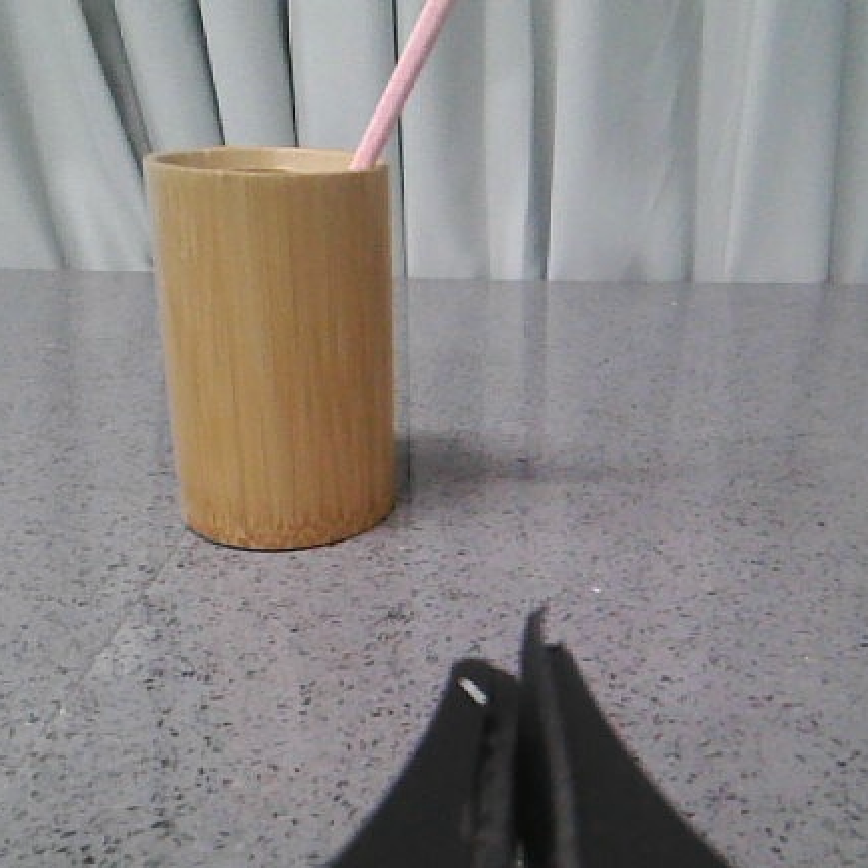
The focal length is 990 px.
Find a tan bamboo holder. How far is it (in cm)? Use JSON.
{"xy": [276, 348], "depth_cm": 32.5}
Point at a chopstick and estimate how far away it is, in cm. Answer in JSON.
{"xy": [404, 85], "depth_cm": 32.1}
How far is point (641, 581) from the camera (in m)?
0.336
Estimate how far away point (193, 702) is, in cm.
27.4
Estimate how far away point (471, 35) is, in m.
0.696
